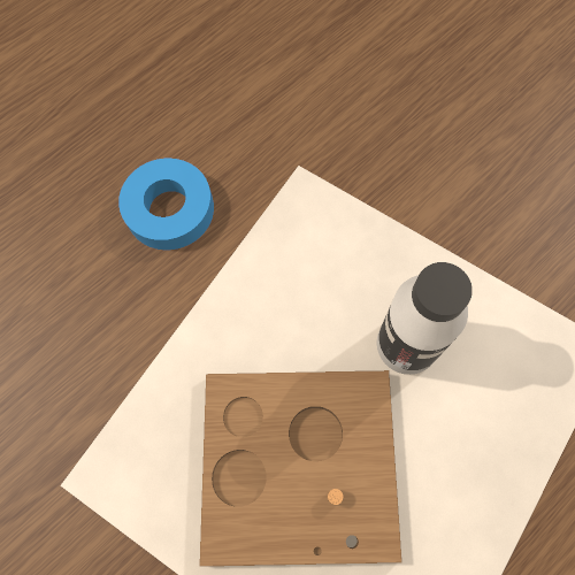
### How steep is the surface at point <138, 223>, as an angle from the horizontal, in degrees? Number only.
1

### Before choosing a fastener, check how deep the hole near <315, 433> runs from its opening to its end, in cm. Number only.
0.9

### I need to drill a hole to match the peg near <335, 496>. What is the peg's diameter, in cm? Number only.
1.0

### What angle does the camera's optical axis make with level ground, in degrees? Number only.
71

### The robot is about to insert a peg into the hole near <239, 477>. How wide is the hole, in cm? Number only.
3.6

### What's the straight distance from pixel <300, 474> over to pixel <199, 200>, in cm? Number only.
21.2

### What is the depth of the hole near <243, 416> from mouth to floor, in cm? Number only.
0.4

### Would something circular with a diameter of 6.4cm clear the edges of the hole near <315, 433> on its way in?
no

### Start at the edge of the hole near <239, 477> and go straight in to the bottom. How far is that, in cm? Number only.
0.6

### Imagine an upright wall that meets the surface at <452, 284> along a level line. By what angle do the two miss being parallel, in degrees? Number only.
90

